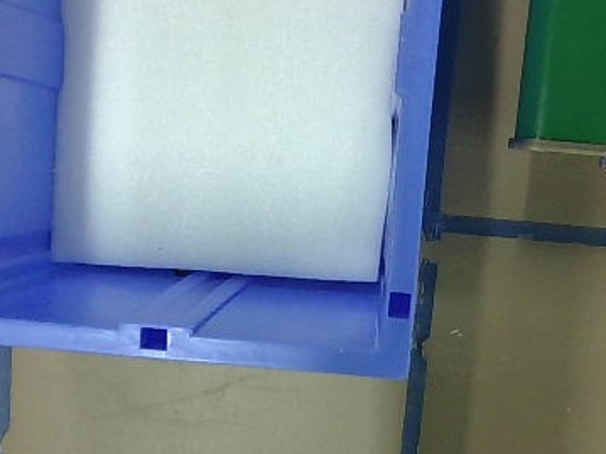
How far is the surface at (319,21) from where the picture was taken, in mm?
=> 389 mm.
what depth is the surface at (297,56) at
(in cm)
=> 39.1 cm.
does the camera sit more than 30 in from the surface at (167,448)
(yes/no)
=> No.
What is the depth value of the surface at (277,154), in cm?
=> 39.6 cm.
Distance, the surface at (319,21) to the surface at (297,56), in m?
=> 0.020 m.
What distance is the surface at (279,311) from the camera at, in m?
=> 0.353 m.
